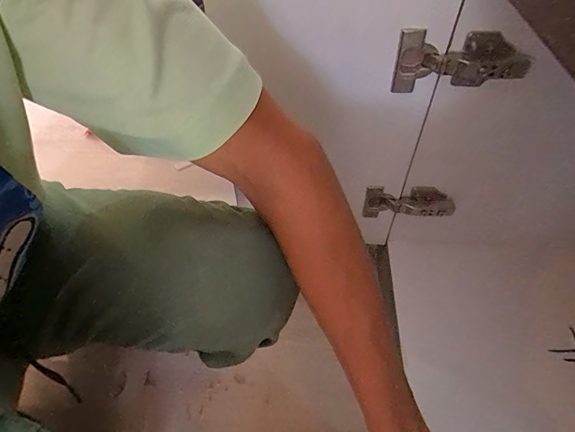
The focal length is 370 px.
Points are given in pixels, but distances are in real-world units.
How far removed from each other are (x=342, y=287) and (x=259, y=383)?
1.122 feet

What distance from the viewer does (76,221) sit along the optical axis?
29.1 cm

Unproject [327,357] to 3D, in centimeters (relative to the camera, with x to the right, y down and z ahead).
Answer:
(6.1, 21.5, 55.4)

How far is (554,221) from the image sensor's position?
1.756ft

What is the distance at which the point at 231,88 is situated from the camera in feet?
0.734

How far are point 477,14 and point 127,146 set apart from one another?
0.418 metres

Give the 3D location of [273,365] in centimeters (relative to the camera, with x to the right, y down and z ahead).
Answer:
(-2.1, 22.4, 55.0)

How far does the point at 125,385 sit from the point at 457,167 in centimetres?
57.3

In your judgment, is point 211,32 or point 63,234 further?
point 63,234

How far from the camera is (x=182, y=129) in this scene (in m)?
0.208

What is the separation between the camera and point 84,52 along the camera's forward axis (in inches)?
7.19

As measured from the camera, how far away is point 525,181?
20.05 inches

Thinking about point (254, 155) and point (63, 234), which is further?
point (63, 234)

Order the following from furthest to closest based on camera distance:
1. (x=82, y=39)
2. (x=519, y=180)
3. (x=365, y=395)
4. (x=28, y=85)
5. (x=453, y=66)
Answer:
(x=519, y=180)
(x=453, y=66)
(x=365, y=395)
(x=28, y=85)
(x=82, y=39)

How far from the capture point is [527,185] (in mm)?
512

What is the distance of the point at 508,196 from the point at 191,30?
509 mm

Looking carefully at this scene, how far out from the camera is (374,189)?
0.507 metres

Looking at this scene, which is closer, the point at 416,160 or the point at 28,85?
the point at 28,85

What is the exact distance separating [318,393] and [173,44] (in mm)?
489

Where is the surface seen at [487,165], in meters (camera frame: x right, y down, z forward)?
(0.279, -0.071, 0.510)

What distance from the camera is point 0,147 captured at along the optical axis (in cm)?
21.6

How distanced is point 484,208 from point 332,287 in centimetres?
41.6

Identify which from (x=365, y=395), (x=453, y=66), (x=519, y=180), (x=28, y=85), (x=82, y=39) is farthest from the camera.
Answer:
(x=519, y=180)
